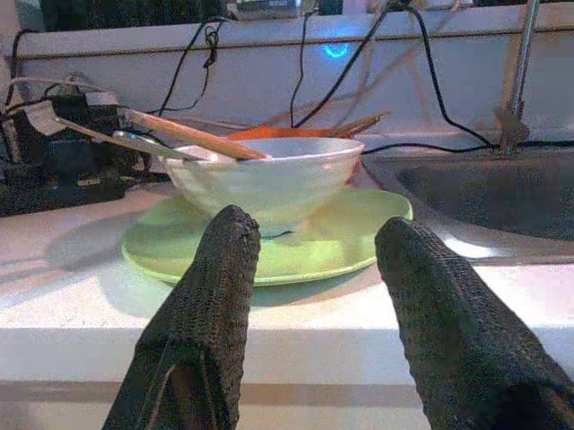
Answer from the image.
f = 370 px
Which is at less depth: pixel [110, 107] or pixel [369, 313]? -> Pixel [369, 313] is nearer the lens.
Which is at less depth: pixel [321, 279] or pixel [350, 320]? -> Pixel [350, 320] is nearer the lens.
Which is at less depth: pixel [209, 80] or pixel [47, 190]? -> Pixel [47, 190] is nearer the lens.
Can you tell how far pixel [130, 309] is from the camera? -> About 20.4 centimeters from the camera.
